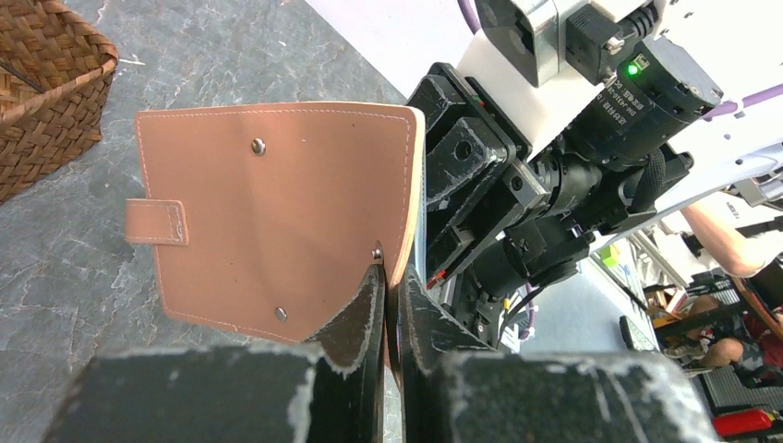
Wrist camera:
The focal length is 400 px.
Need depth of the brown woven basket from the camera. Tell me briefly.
Seen from the camera, the brown woven basket lies at a depth of 26.2 cm.

